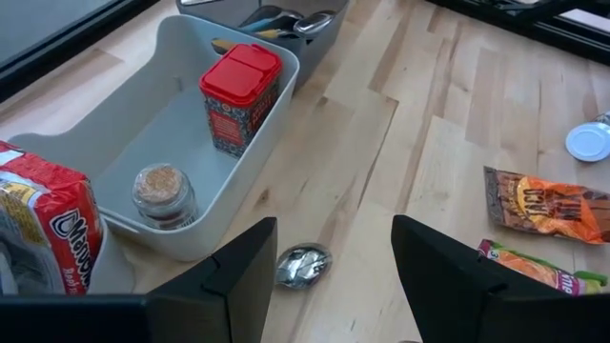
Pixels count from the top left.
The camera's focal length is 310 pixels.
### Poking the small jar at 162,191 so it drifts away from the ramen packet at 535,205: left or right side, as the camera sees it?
right

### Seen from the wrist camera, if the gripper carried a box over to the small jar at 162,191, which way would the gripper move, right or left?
left

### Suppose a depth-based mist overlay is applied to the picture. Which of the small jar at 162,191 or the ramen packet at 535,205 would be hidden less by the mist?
the small jar

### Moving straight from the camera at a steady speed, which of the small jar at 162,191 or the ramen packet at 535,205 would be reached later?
the ramen packet

